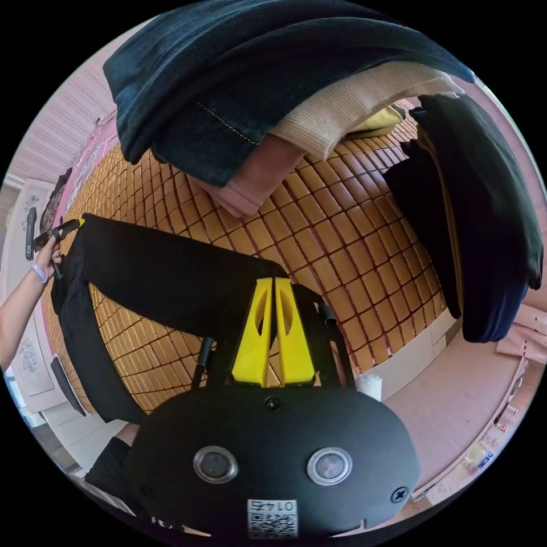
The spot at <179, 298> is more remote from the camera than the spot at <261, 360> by 11.1 centimeters.
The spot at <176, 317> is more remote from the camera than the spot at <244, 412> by 13.5 centimeters.
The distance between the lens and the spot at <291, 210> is 17.2 centimeters.
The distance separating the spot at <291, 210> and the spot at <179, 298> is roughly 16.9 centimeters.
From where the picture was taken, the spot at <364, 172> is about 16.5 centimeters away.
